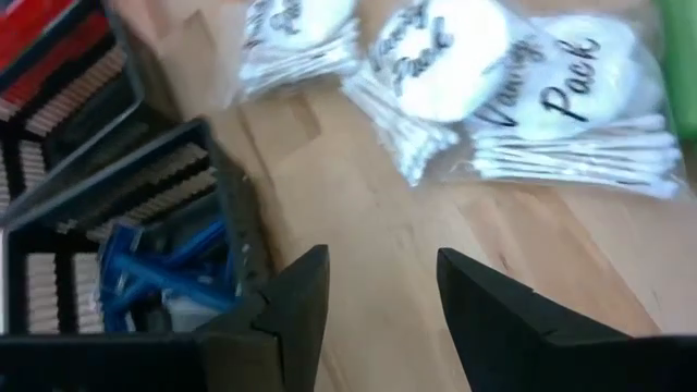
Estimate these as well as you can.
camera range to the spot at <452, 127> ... 0.17 m
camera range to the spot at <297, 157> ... 0.22 m
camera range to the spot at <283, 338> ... 0.06 m
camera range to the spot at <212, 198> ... 0.23 m
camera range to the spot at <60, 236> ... 0.22 m
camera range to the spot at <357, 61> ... 0.19 m
